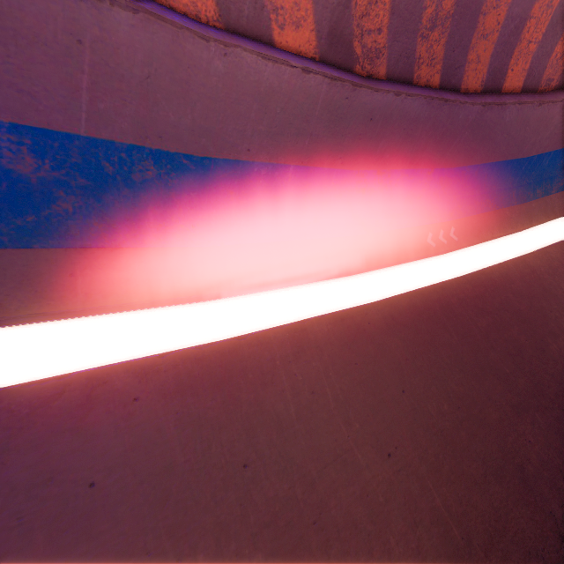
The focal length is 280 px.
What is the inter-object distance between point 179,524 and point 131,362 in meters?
2.09

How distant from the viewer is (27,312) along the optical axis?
3.60m

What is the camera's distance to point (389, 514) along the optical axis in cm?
439

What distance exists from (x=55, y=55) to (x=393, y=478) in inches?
300

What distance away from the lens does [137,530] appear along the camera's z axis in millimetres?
3184

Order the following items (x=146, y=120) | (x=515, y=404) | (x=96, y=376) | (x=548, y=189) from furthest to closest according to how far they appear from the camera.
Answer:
(x=548, y=189)
(x=515, y=404)
(x=146, y=120)
(x=96, y=376)

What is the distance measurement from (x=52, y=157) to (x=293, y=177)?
3965 mm

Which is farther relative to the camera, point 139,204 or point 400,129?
point 400,129

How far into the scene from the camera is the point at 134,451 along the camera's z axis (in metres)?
3.56

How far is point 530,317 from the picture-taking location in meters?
8.15

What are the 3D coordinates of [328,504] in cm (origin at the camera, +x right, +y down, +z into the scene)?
(68, 328, 416)

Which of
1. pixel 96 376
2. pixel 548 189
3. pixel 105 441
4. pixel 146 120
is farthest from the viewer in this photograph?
pixel 548 189

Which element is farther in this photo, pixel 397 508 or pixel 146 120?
pixel 397 508

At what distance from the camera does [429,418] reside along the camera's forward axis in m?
5.65

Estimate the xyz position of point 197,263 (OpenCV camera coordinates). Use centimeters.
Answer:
(-149, -32, 498)

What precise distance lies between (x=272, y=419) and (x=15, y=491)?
3073 millimetres

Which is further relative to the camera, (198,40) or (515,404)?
(515,404)

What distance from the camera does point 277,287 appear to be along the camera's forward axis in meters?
6.09

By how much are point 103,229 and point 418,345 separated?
670 centimetres

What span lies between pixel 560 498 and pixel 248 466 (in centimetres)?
635

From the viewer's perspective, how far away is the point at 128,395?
384 cm

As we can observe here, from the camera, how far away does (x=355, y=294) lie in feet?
23.9

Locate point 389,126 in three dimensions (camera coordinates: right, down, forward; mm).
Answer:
(2443, -3549, 6434)
